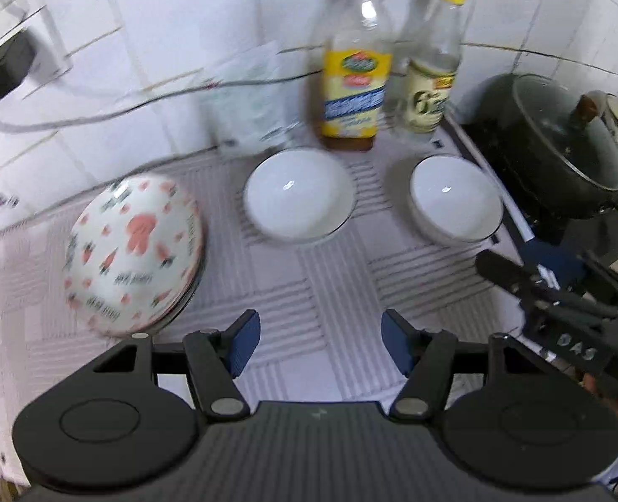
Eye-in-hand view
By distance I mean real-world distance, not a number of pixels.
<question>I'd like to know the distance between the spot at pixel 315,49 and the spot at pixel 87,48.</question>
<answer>Approx. 280 mm.</answer>
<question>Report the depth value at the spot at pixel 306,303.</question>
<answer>Approx. 334 mm.</answer>
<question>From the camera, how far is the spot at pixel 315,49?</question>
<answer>Approx. 338 mm.</answer>
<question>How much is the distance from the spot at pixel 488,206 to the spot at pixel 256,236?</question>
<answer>Approx. 284 mm.</answer>
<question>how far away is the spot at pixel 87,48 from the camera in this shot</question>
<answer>Approx. 224 mm.</answer>
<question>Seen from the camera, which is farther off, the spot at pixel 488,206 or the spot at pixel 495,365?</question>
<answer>The spot at pixel 488,206.</answer>
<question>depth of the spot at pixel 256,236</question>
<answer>Approx. 368 mm.</answer>
